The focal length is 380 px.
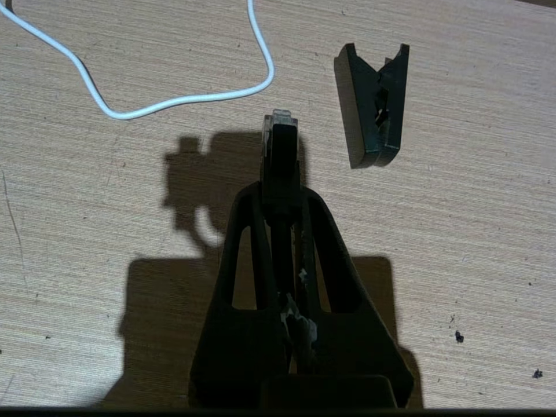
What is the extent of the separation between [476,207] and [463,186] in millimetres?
13

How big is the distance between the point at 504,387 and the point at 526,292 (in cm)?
5.1

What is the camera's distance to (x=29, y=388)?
0.150m

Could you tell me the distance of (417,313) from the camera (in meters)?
0.195

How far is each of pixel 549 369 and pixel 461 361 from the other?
4.3cm

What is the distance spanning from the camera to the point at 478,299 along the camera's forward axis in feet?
0.661

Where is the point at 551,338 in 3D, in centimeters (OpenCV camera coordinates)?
(13.7, 6.6, 19.8)

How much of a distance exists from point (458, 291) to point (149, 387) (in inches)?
6.28

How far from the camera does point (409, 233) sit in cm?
20.7

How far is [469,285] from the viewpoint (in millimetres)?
203

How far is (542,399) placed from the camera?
18.8cm

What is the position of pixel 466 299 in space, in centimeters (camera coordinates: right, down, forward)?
(9.7, 4.7, 20.1)

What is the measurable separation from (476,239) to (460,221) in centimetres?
1.3

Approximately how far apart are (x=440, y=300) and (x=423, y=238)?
33mm

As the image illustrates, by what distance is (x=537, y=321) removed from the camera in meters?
0.201

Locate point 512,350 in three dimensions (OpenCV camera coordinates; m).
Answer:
(0.116, 0.071, 0.194)

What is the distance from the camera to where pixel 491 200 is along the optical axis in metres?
0.220

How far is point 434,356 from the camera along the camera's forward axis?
18.9cm
